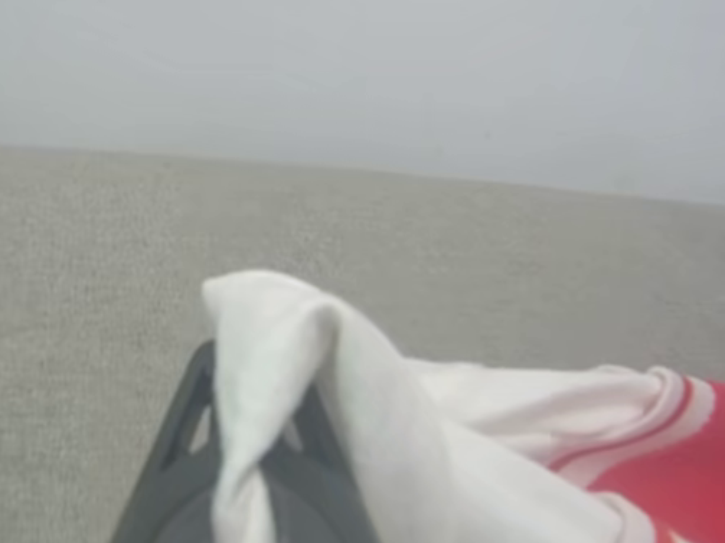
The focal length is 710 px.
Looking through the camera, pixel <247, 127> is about 57.0 cm away.
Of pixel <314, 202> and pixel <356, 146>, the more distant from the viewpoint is pixel <356, 146>.
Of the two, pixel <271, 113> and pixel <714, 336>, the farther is pixel <271, 113>.
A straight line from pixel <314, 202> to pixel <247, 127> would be 21.7 cm long.
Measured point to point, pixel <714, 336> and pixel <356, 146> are 33.5 cm apart.
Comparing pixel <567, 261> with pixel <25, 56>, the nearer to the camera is pixel <567, 261>.
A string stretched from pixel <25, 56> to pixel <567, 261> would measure 39.3 cm.
